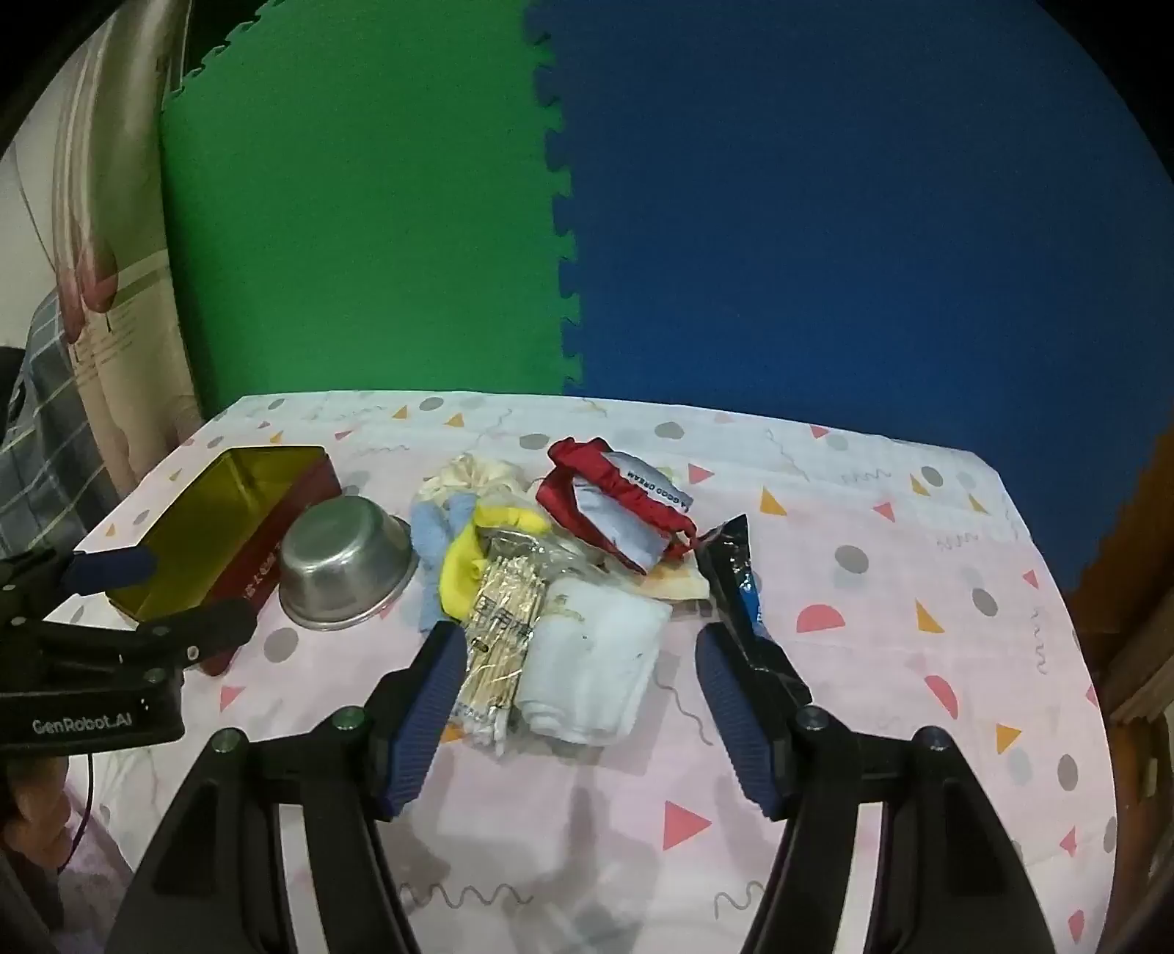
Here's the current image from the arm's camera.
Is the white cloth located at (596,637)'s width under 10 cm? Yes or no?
yes

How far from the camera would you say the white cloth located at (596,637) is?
21 cm

